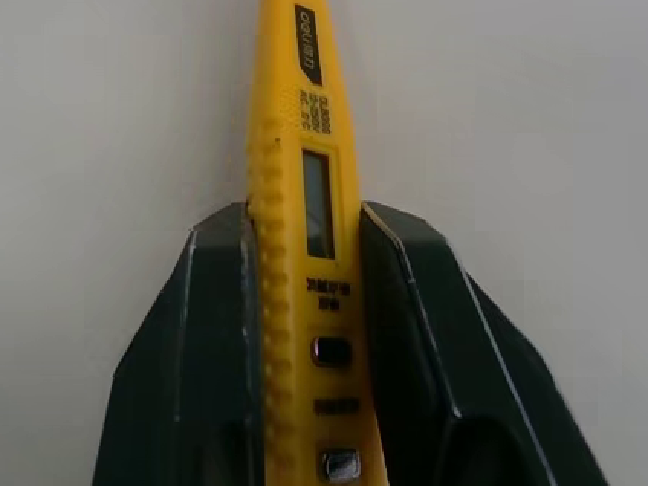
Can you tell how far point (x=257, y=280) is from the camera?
8.3 cm
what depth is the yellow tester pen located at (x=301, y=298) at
8.1 cm
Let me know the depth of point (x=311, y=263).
8.3 cm
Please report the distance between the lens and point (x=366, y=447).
8.1 cm
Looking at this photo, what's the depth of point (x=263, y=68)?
9.7 cm
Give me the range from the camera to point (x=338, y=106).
9.9 cm
